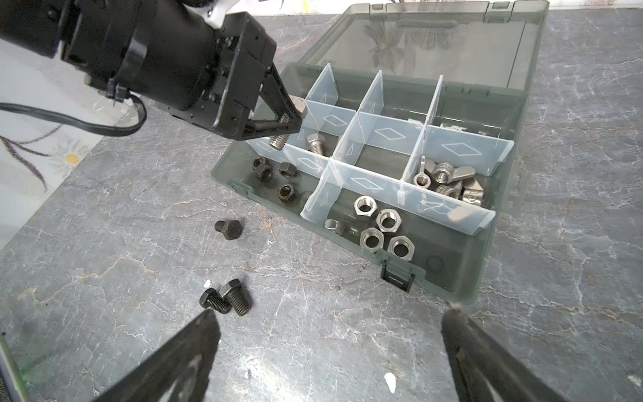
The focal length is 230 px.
(1) How far sideways must you move the gripper to be aligned with the black hex-head bolt near (231, 292)? Reply in plain English.
Solution: The left/right displacement of the black hex-head bolt near (231, 292) relative to the tool tip is 10.4 centimetres left.
(2) How far do you have to raise or lower the gripper, in its own frame, to point straight at the dark grey organizer box near (403, 101)? Reply in plain English.
Solution: Measured in the wrist cam image, the dark grey organizer box near (403, 101)'s vertical distance from the end effector's aim line is 5.8 centimetres up.
(3) From the tips of the fingers, how far forward along the approach axis is the dark hex bolt near (231, 228)? Reply in plain English.
Solution: Along where the gripper points, the separation between its tips and the dark hex bolt near (231, 228) is 17.1 centimetres.
(4) How far must the end effector move forward until its tips are level with the dark grey organizer box near (403, 101)? Reply in plain English.
Solution: The approach-axis offset between the TCP and the dark grey organizer box near (403, 101) is 24.9 centimetres.
(5) Based on this wrist cam shot, is the dark hex bolt near (231, 228) left of where the TCP is now? Return a boolean.
Solution: true
